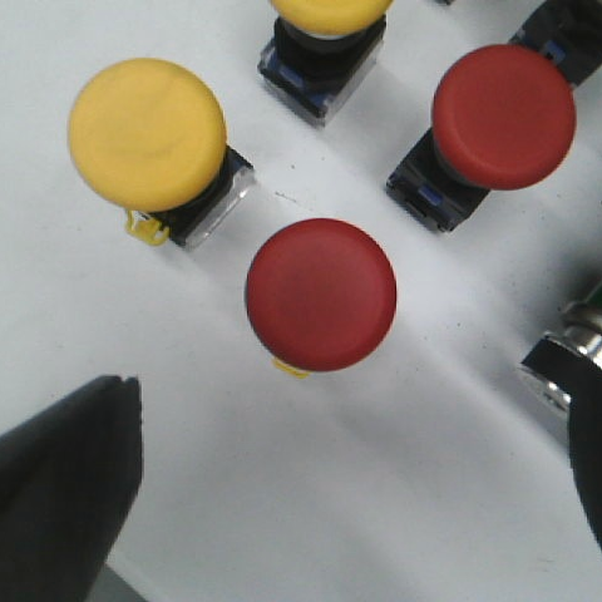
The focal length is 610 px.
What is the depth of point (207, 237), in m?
0.224
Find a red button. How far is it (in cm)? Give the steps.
Pixel: (502, 112)
Edges: (503, 45), (503, 188)
Size in the image = 188 − 45 = 143 px
True size ≈ 3.8 cm
Distance = focal length × true size ÷ size in the image = 610 × 3.8 ÷ 143 = 16.2 cm
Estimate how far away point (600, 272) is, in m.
0.237
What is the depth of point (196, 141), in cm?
15.3
